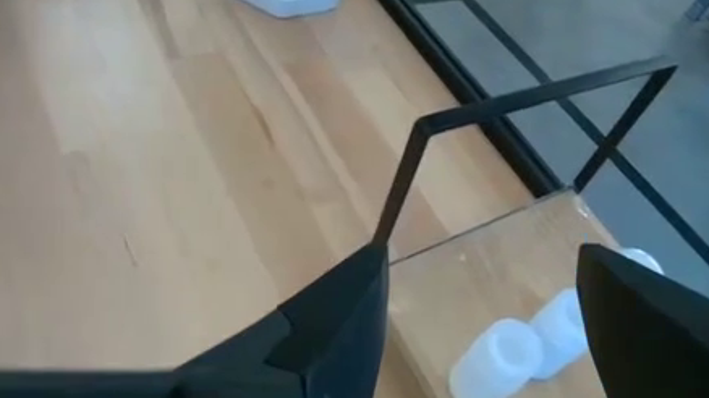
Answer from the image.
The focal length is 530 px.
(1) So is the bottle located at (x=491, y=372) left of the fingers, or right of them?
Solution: right
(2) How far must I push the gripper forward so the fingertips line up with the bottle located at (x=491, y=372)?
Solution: 11.8cm
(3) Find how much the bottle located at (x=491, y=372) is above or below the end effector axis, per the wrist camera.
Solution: down 12.6cm
